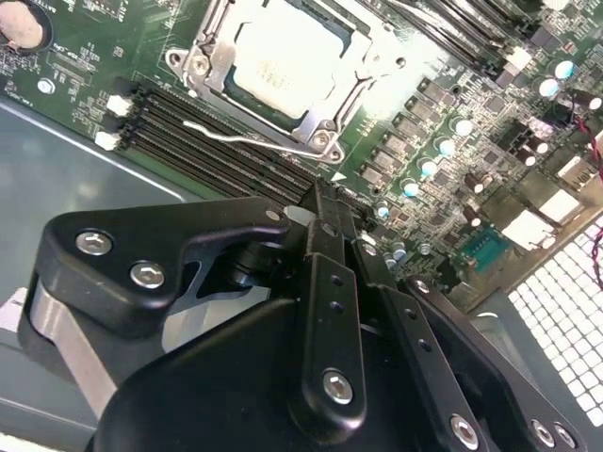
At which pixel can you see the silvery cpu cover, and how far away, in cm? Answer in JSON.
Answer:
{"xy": [366, 80], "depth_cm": 18.0}

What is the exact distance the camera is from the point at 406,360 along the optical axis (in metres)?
0.078

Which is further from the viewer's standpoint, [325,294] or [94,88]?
[94,88]

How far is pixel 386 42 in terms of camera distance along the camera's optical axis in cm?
17.3

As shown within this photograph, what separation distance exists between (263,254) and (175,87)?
12.4cm

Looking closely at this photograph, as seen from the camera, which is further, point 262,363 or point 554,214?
point 554,214

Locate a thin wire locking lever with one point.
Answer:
(248,140)

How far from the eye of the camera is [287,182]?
21.0 cm

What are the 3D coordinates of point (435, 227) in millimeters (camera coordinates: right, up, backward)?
(82, -2, -226)

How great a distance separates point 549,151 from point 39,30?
26.1 cm

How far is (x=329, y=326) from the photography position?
0.075 m

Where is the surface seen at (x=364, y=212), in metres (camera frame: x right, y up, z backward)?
(0.037, 0.007, -0.215)

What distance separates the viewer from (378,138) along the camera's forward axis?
19.9 cm

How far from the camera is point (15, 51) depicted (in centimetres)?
17.7

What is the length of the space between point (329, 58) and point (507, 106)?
95 mm

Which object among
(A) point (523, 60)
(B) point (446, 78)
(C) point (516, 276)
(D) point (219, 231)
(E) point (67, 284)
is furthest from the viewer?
(C) point (516, 276)

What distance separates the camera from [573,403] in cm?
15.2

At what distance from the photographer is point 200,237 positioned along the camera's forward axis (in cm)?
8.7

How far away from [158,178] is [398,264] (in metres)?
0.155
